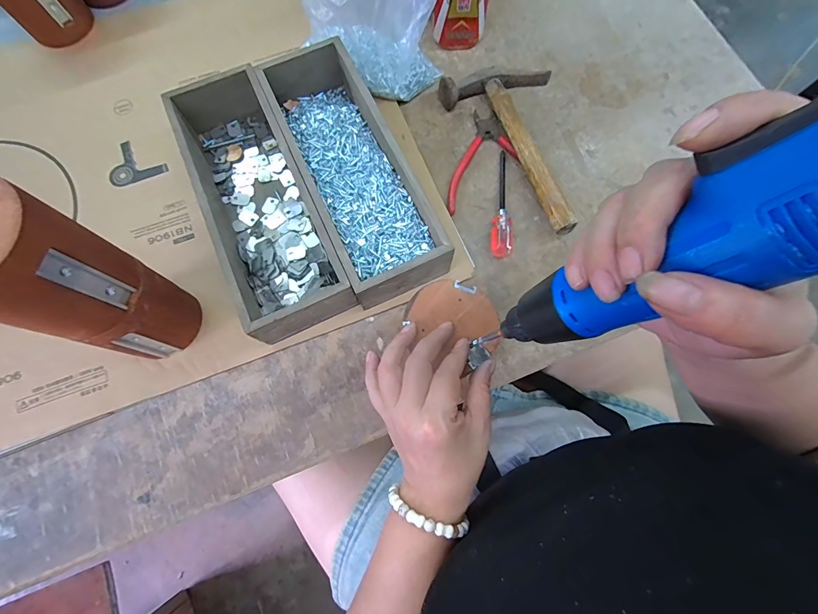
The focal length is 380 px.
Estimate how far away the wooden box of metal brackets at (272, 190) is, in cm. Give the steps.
Edge pixels: (201, 79), (307, 329)
Real span across the view: about 28.8 cm
Apparent span = sqrt((307 - 201)^2 + (329 - 79)^2) = 272 px
Distance from the camera = focal length * real span / apparent span = 380 * 28.8 / 272 = 40.2 cm
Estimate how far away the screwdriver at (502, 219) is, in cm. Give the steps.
Edge pixels: (502, 150), (501, 258)
Real span across the view: about 12.4 cm
Apparent span = sqrt((502 - 501)^2 + (258 - 150)^2) = 108 px
Distance from the camera = focal length * real span / apparent span = 380 * 12.4 / 108 = 43.6 cm
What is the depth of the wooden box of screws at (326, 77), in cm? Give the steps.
Edge pixels: (300, 49), (412, 288)
Real span across the view: about 28.4 cm
Apparent span = sqrt((412 - 300)^2 + (288 - 49)^2) = 264 px
Distance from the camera = focal length * real span / apparent span = 380 * 28.4 / 264 = 40.9 cm
